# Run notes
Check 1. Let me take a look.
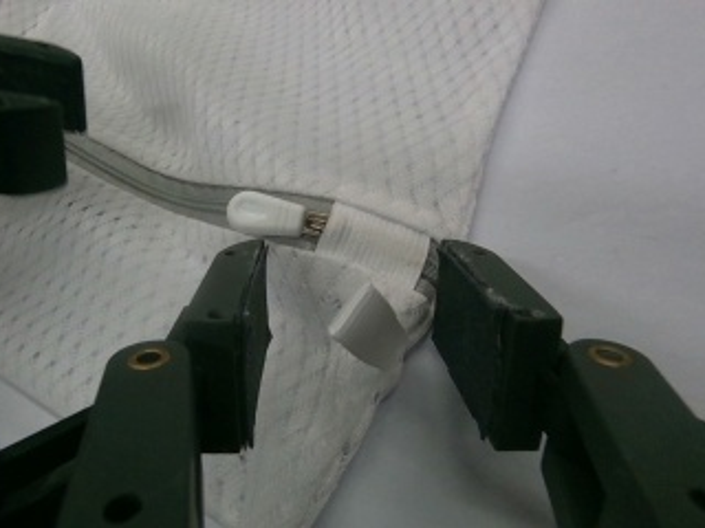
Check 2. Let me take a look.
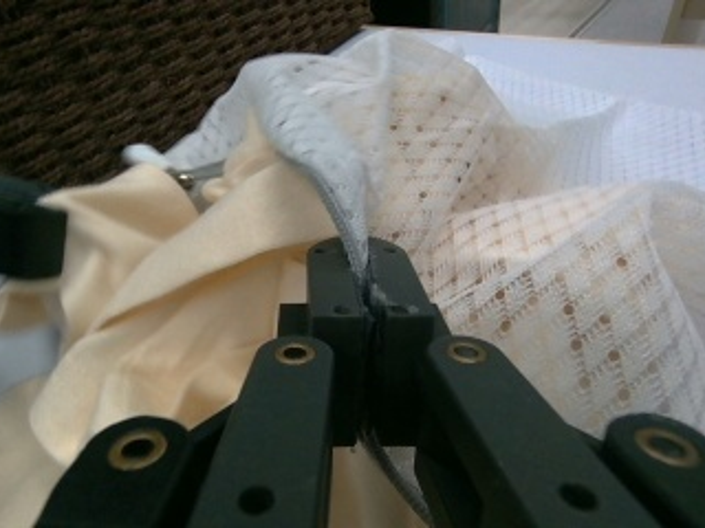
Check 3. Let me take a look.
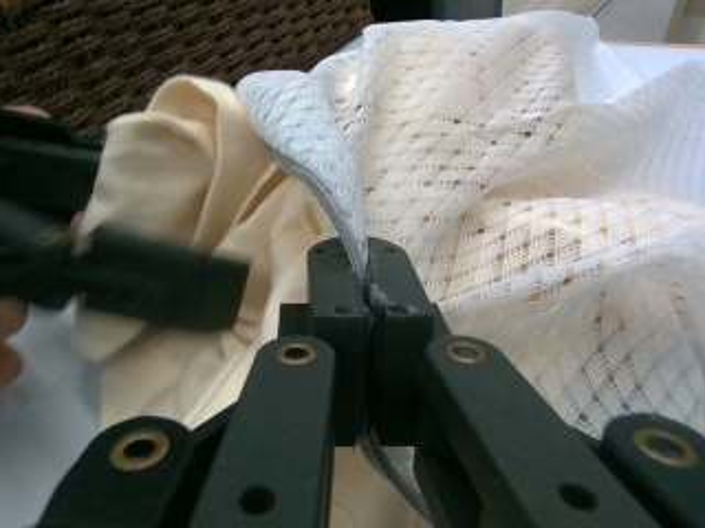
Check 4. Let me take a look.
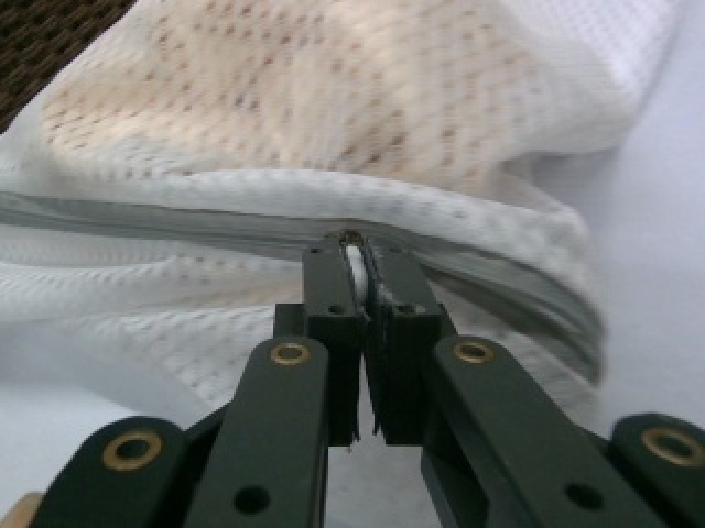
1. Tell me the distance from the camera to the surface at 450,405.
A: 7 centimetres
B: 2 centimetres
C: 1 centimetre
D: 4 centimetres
A
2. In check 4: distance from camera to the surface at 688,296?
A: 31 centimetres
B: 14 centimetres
B
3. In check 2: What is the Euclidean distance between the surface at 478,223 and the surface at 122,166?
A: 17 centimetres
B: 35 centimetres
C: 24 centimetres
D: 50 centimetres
C
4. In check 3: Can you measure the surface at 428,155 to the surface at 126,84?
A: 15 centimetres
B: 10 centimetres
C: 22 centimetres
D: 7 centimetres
C
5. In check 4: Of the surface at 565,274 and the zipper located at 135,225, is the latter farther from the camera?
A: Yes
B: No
A
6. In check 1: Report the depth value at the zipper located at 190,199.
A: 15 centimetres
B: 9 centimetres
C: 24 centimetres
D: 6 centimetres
A
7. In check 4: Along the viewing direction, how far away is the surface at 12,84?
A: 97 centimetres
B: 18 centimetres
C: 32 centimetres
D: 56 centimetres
C
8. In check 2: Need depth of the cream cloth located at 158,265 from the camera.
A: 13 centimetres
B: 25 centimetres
A
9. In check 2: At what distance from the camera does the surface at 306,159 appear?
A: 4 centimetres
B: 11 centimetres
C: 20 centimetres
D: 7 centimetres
B
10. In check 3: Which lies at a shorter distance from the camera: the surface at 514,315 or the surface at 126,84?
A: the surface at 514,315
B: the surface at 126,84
A
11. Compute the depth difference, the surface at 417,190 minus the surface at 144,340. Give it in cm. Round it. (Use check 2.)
3 centimetres
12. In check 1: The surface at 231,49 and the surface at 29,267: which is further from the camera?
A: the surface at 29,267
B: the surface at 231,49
B
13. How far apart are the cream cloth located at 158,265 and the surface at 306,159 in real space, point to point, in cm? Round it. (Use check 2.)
5 centimetres
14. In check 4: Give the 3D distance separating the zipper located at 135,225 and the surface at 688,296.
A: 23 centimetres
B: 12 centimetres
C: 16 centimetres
C
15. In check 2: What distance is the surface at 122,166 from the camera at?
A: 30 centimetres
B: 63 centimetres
A
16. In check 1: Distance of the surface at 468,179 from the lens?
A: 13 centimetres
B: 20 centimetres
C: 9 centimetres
A
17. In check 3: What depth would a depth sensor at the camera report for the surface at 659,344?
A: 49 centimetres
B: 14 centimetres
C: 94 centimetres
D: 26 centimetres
B
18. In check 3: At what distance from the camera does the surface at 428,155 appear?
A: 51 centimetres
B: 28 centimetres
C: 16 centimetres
C
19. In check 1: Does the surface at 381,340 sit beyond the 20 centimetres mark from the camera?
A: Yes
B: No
B
